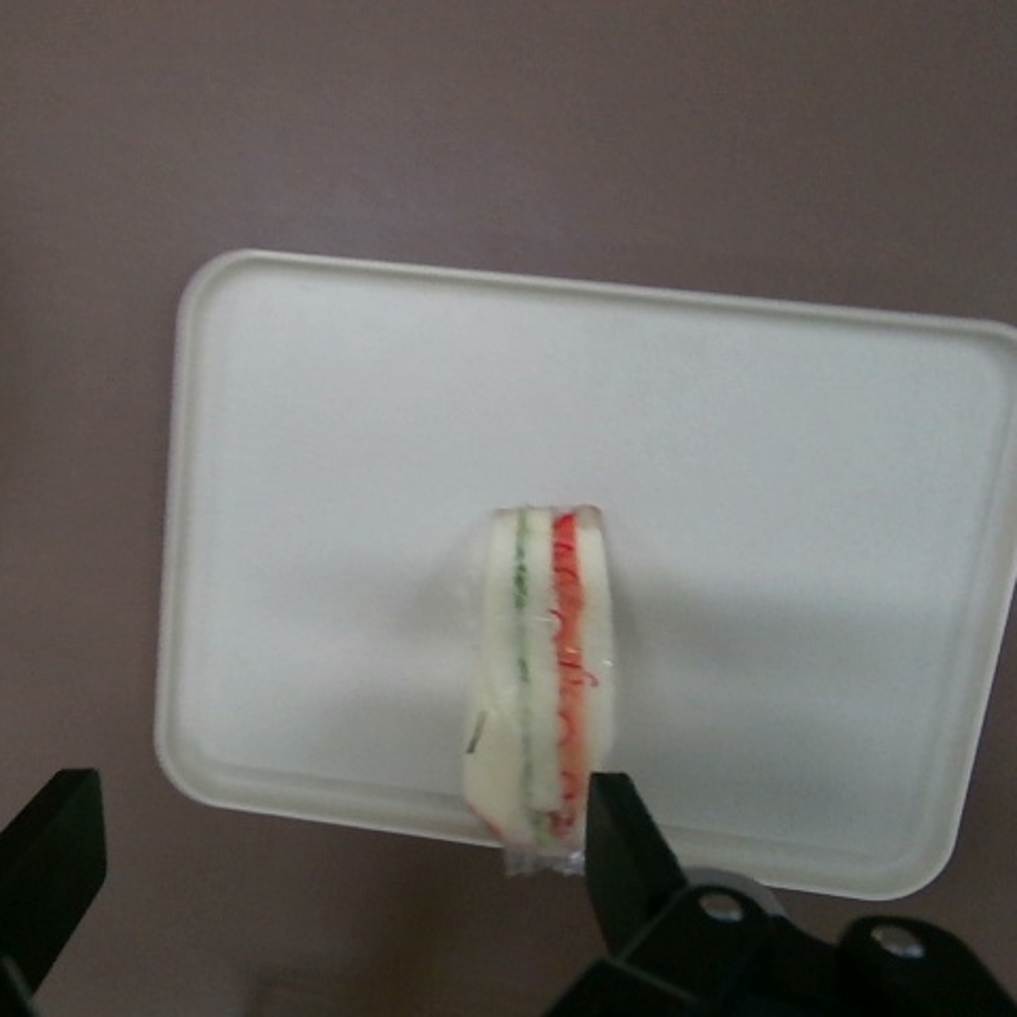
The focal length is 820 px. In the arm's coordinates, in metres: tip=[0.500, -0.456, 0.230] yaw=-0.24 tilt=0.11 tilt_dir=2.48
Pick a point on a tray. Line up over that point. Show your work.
Tray: at (810, 475)
Spot straight below the gripper: (431, 571)
Error right in the picture: about 0.170 m
Error up in the picture: about 0.044 m
Picture right, in the arm's axes = (cos(yaw), sin(yaw)) = (cos(-0.24), sin(-0.24)) = (0.971, -0.238)
Picture up, in the arm's axes = (-sin(yaw), cos(yaw)) = (0.238, 0.971)
Move = error right * picture right + error up * picture up = 0.170 * (0.971, -0.238) + 0.044 * (0.238, 0.971) = (0.176, 0.002) m
Goal = tip + move = (0.500, -0.456) + (0.176, 0.002) = (0.676, -0.454) m
Length of the move = sqrt(0.176^2 + 0.002^2) = 0.176 m
Lined up to begin with (within 0.02 m)? 0.176 >= 0.02, so no
